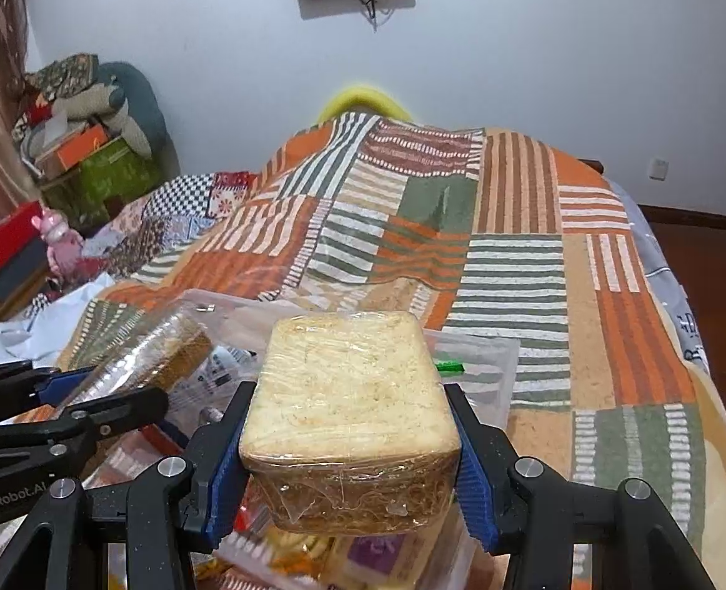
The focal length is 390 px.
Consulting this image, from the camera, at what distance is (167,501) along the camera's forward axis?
0.204ft

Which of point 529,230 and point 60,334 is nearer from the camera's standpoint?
point 529,230

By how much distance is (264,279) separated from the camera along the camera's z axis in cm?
45.4

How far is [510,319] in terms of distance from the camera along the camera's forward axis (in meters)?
0.360

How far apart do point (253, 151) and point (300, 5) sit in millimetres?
669

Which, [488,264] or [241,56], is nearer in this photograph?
[488,264]

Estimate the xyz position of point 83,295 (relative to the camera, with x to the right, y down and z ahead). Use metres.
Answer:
(-0.587, 0.000, 0.660)

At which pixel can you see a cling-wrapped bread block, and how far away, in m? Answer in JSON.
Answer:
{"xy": [346, 385], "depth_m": 0.107}

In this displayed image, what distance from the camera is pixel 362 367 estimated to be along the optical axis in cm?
11.4

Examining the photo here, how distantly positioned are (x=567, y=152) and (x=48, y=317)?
1742mm

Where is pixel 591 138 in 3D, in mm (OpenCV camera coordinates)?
(902, -613, 1236)

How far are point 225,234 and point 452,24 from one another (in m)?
1.137

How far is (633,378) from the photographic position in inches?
9.21

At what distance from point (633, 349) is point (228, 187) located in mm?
945

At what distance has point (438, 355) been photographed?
219 millimetres

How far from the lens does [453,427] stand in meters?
0.094

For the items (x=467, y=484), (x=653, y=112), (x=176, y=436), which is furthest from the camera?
(x=653, y=112)

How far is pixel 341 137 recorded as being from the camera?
636 millimetres
